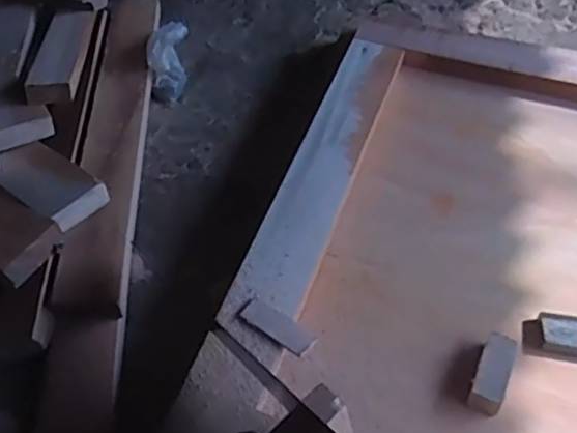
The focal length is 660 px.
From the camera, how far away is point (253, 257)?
0.762 m

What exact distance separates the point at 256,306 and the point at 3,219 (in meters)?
0.295

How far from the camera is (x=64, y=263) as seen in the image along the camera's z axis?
769 millimetres

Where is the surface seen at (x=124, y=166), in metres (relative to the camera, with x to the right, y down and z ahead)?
(-0.217, -0.066, 0.858)

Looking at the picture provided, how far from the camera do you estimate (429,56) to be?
3.258 ft

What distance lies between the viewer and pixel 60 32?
3.135ft

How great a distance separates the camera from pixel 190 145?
0.986 m

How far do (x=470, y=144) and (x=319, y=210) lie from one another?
26.7cm

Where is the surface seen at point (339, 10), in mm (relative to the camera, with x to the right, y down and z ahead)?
(93, -377, 1202)

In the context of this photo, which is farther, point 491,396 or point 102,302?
point 102,302

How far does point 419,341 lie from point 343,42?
0.529 metres

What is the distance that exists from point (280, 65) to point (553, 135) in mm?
430

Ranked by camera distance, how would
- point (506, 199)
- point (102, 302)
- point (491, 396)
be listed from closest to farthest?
1. point (491, 396)
2. point (102, 302)
3. point (506, 199)

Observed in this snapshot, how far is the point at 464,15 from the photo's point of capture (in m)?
1.222

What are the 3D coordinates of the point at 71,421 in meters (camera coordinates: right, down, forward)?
(-0.224, 0.212, 0.684)

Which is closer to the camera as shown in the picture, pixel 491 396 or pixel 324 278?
pixel 491 396

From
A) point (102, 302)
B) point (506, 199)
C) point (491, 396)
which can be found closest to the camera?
point (491, 396)

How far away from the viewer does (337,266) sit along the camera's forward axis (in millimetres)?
800

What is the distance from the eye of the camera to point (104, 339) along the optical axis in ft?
2.403

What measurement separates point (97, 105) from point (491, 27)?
0.716 metres

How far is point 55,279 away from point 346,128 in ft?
1.378

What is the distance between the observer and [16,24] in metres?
0.963

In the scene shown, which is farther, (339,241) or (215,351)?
(339,241)
